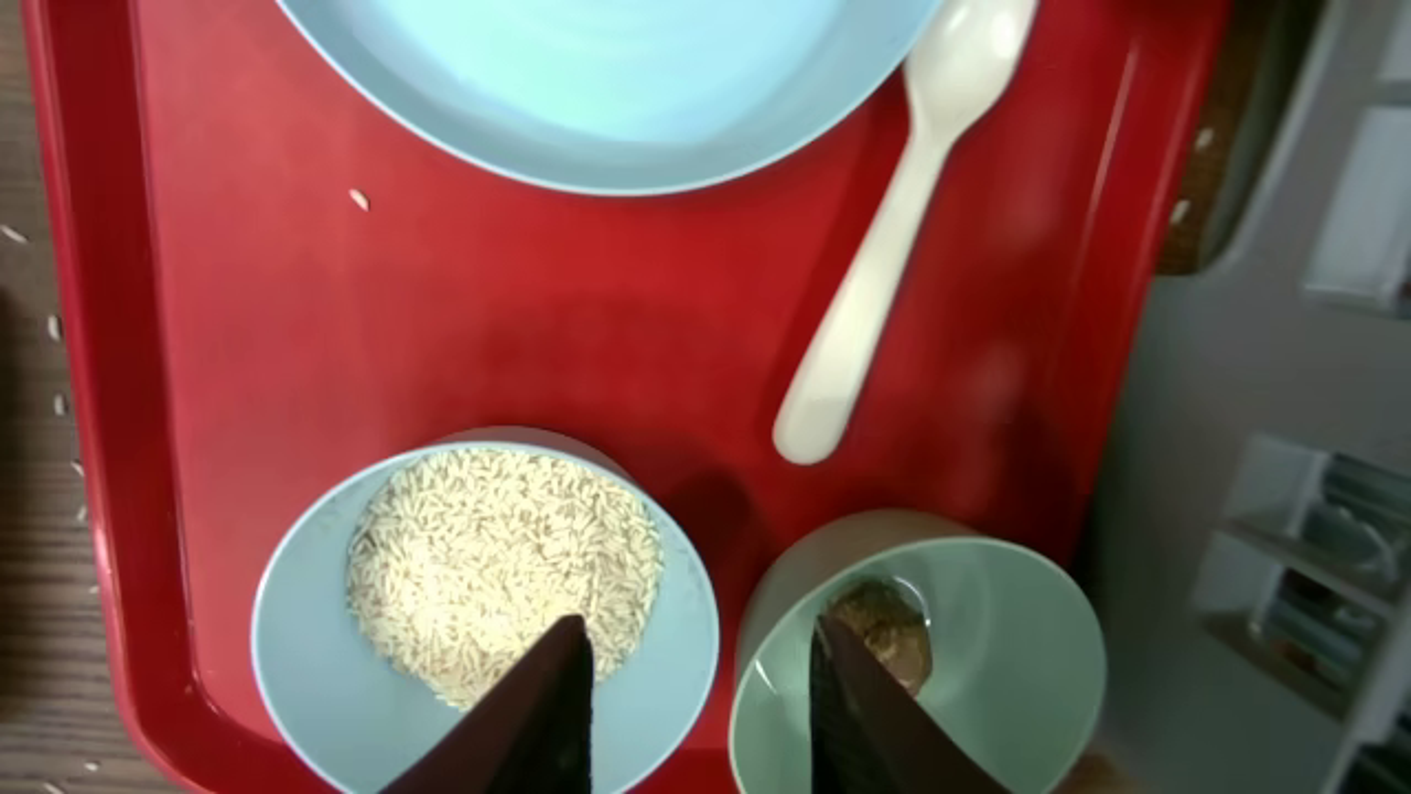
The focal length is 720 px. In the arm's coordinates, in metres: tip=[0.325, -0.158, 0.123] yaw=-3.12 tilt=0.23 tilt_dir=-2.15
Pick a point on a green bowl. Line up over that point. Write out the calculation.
Green bowl: at (993, 642)
Going straight down, the gripper lands at: (646, 397)
Offset right in the image ≈ 0.123 m
Offset up in the image ≈ -0.094 m
Image right, in the arm's axes = (cos(yaw), sin(yaw)) = (cos(-3.12), sin(-3.12)) = (-1.000, -0.022)
Image up, in the arm's axes = (-sin(yaw), cos(yaw)) = (0.022, -1.000)
Move = offset right × image right + offset up × image up = 0.123 × (-1.000, -0.022) + (-0.094) × (0.022, -1.000) = (-0.125, 0.091) m
New position = tip + move = (0.325, -0.158) + (-0.125, 0.091) = (0.200, -0.067) m
Length of the move = √((-0.125)² + 0.091²) = 0.155 m
Lined up before the move (within 0.02 m)? 0.155 ≥ 0.02, so no
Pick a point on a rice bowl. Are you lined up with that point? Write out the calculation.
Rice bowl: at (488, 629)
Going straight down, the gripper lands at: (646, 397)
Offset right in the image ≈ -0.051 m
Offset up in the image ≈ -0.071 m
Image right, in the arm's axes = (cos(yaw), sin(yaw)) = (cos(-3.12), sin(-3.12)) = (-1.000, -0.022)
Image up, in the arm's axes = (-sin(yaw), cos(yaw)) = (0.022, -1.000)
Move = offset right × image right + offset up × image up = -0.051 × (-1.000, -0.022) + (-0.071) × (0.022, -1.000) = (0.049, 0.072) m
New position = tip + move = (0.325, -0.158) + (0.049, 0.072) = (0.374, -0.086) m
Length of the move = √(0.049² + 0.072²) = 0.087 m
Lined up (within 0.02 m)? 0.087 ≥ 0.02, so no
